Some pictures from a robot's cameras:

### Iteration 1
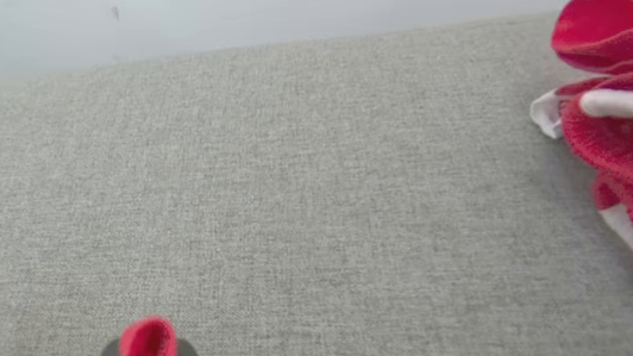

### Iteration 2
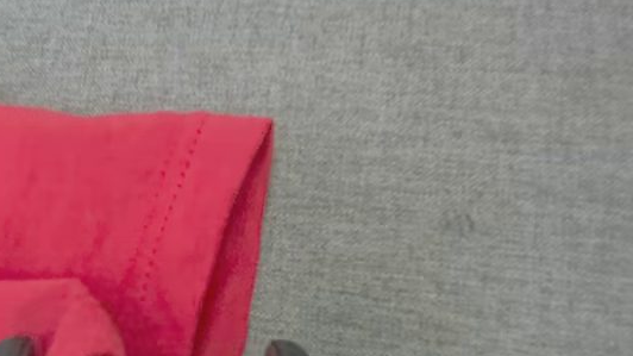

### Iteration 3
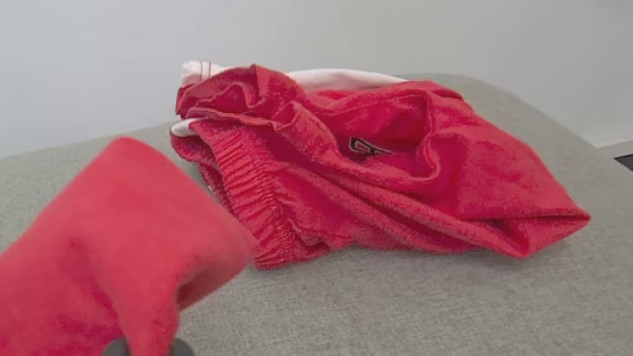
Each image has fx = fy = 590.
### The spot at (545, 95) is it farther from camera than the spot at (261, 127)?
yes

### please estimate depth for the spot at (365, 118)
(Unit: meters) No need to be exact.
0.29m

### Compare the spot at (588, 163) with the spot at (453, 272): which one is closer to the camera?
the spot at (453, 272)

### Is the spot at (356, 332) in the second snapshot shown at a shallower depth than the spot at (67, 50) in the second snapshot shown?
yes

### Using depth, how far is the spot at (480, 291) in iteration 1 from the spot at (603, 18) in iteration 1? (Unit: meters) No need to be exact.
0.09m

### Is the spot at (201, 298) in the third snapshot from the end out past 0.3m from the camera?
no

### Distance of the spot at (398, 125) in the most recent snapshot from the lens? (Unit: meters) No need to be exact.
0.30m

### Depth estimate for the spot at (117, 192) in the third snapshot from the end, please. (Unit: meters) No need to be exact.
0.21m

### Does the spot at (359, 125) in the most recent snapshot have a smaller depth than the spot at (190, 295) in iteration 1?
no

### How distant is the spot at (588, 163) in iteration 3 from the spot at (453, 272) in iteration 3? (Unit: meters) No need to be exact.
0.12m

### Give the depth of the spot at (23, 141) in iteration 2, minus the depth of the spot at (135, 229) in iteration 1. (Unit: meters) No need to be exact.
-0.07m

